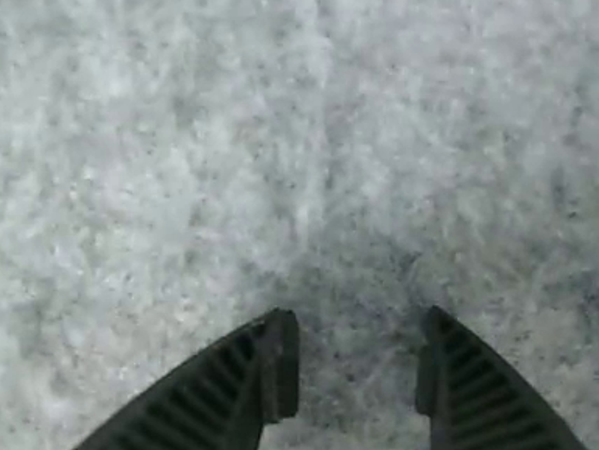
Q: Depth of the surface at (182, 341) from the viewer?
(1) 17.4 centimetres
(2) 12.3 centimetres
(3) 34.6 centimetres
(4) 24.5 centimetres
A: 2
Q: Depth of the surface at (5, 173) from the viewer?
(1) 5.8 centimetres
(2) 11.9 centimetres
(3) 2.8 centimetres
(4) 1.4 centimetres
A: 2
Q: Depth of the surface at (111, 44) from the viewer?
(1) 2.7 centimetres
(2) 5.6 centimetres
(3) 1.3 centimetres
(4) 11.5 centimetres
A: 4
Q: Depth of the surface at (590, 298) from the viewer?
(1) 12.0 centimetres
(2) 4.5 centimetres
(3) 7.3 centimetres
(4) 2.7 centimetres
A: 1
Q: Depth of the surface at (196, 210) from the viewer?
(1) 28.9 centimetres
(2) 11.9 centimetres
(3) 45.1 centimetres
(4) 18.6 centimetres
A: 2
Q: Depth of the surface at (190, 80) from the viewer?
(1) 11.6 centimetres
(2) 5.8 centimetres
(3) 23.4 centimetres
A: 1
